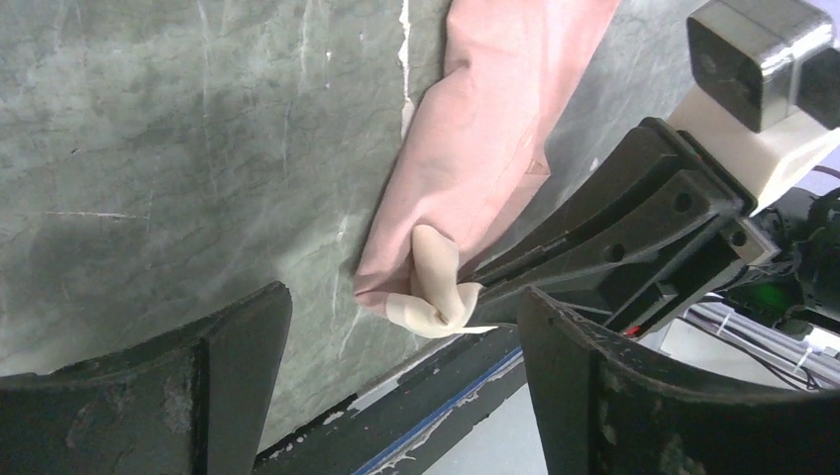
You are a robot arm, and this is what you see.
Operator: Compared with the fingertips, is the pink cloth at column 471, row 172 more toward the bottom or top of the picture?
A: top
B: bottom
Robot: A
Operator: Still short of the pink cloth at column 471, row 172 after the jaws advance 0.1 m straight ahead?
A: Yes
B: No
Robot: B
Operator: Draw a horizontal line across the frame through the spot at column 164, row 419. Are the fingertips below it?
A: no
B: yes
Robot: A
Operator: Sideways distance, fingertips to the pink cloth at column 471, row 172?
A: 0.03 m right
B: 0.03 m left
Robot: A
